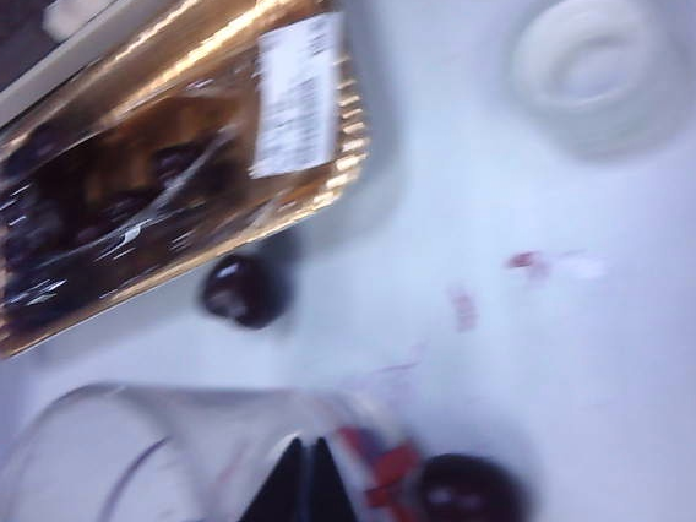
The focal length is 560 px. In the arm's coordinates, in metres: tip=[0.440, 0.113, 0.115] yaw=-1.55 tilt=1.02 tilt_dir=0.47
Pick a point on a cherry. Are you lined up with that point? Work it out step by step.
Cherry: at (469, 491)
Where the gripper would land, going straight down: (497, 436)
Error right in the image ≈ -0.001 m
Error up in the image ≈ -0.013 m
Image right, in the arm's axes = (cos(yaw), sin(yaw)) = (cos(-1.55), sin(-1.55)) = (0.021, -1.000)
Image up, in the arm's axes = (-sin(yaw), cos(yaw)) = (1.000, 0.021)
Move = error right * image right + error up * image up = -0.001 * (0.021, -1.000) + (-0.013) * (1.000, 0.021) = (-0.013, 0.001) m
New position = tip + move = (0.440, 0.113) + (-0.013, 0.001) = (0.427, 0.114) m
Distance to move = sqrt((-0.013)^2 + 0.001^2) = 0.013 m
Lined up (within 0.02 m)? 0.013 < 0.02, so yes
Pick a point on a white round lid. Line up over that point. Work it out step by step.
White round lid: at (598, 63)
Where the gripper would land, going straight down: (497, 436)
Error right in the image ≈ 0.039 m
Error up in the image ≈ 0.106 m
Image right, in the arm's axes = (cos(yaw), sin(yaw)) = (cos(-1.55), sin(-1.55)) = (0.021, -1.000)
Image up, in the arm's axes = (-sin(yaw), cos(yaw)) = (1.000, 0.021)
Move = error right * image right + error up * image up = 0.039 * (0.021, -1.000) + 0.106 * (1.000, 0.021) = (0.107, -0.037) m
New position = tip + move = (0.440, 0.113) + (0.107, -0.037) = (0.547, 0.076) m
Distance to move = sqrt(0.107^2 + (-0.037)^2) = 0.113 m
Lined up before the move (within 0.02 m)? 0.113 >= 0.02, so no
